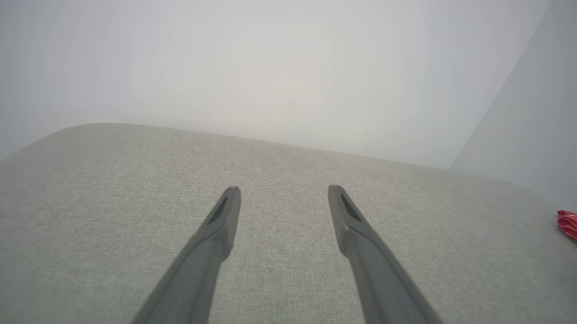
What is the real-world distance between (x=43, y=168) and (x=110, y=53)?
1.073 feet

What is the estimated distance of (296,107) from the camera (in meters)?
0.58

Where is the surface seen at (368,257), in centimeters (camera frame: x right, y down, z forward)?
(2.5, 3.2, 6.7)

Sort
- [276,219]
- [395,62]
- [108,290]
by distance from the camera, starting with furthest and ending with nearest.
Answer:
[395,62] > [276,219] > [108,290]

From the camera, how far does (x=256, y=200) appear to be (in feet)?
0.89

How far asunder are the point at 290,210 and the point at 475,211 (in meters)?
0.30

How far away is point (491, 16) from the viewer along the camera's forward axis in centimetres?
51.3

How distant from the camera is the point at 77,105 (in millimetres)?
517

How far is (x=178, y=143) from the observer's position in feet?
1.23

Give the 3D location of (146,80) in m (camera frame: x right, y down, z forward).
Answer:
(-0.335, -0.174, 0.509)

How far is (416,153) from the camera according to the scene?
2.272 feet

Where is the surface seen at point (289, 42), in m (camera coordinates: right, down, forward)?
(0.001, -0.257, 0.501)

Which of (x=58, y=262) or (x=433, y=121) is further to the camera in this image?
(x=433, y=121)

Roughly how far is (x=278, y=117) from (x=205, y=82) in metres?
0.20

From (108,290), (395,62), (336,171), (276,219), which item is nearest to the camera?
(108,290)

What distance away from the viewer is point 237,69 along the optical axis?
0.52 m

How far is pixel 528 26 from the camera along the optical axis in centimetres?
53.5

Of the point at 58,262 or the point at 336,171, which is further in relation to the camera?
the point at 336,171

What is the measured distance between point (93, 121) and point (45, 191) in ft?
1.28

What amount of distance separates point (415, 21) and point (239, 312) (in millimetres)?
641

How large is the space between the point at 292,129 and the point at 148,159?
1.201 feet

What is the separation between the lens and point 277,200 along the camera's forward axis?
0.916 feet

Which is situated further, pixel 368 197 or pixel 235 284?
pixel 368 197
